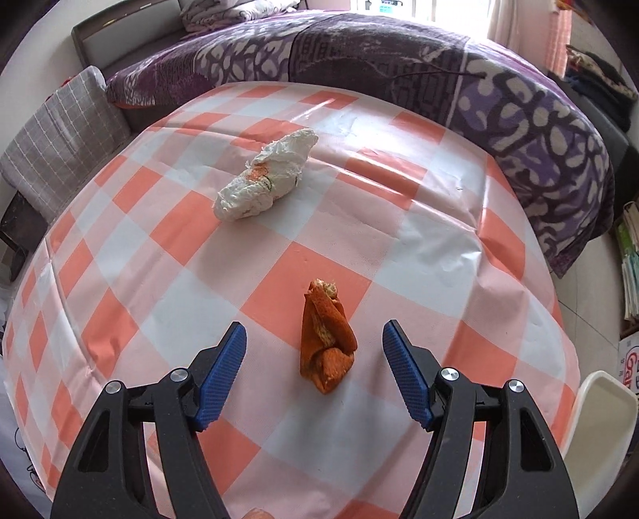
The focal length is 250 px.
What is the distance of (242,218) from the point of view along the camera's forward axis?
169 mm

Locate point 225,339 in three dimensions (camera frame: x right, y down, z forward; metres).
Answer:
(-0.039, 0.033, 0.099)

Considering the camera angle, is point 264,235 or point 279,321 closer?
point 279,321

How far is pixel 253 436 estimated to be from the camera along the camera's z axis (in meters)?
0.102

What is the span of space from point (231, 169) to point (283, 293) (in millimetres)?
124

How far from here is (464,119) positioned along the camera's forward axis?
0.757 ft

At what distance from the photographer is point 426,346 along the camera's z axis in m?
0.115

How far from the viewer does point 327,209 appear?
16.3 cm

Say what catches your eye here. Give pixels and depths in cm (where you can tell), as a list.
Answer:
- crumpled white tissue wad [266, 178]: 15.0 cm
- purple patterned blanket [519, 120]
- orange-and-white checked table [399, 240]: 14.7 cm

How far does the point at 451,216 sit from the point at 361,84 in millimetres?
255

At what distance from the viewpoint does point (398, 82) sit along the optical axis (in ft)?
0.813

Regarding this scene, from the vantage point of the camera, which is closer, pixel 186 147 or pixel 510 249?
pixel 510 249

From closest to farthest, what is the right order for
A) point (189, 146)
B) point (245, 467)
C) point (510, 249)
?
point (245, 467)
point (510, 249)
point (189, 146)

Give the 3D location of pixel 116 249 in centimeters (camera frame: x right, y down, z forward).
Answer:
(-18.0, -1.3, 16.9)

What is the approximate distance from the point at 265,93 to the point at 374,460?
15.68 inches

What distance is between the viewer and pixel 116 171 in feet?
0.761

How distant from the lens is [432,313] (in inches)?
4.80

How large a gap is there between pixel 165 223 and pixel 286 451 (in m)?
0.186
